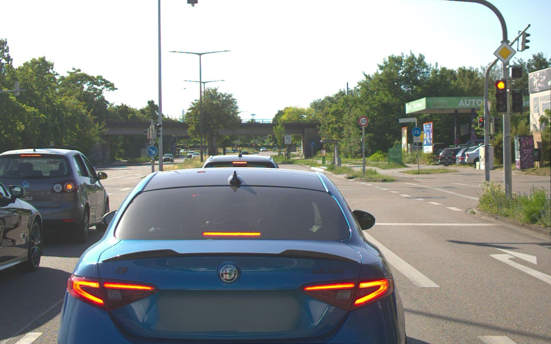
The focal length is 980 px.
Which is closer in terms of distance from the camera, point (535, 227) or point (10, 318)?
point (10, 318)

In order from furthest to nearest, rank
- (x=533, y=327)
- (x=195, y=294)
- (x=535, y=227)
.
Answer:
(x=535, y=227), (x=533, y=327), (x=195, y=294)

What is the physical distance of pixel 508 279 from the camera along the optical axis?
1215 centimetres

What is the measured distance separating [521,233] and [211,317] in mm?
15361

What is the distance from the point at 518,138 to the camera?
6235cm

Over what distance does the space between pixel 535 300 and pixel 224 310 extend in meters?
6.67

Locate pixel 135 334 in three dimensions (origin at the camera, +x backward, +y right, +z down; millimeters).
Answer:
(-4584, -643, 772)

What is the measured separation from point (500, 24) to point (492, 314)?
644 inches

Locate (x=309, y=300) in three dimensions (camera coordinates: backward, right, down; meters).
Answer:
(-4.61, 0.17, 0.62)

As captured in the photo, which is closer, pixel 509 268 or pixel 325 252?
pixel 325 252

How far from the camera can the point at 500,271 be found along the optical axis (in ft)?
43.0

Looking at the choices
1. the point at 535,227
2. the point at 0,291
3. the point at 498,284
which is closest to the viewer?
the point at 0,291

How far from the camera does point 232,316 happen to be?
15.1 ft

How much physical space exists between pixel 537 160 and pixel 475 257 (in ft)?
140

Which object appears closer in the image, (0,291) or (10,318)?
(10,318)

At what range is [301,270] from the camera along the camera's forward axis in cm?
459

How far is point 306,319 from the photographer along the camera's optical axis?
4643 millimetres

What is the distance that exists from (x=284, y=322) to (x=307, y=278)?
0.76 ft

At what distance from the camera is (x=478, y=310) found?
31.6 feet

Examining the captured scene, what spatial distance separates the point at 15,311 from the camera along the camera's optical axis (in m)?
9.41

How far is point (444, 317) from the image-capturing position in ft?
30.2

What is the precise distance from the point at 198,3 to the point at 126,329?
803 inches

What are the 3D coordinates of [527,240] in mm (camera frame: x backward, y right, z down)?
(-17836, 4608, 1296)
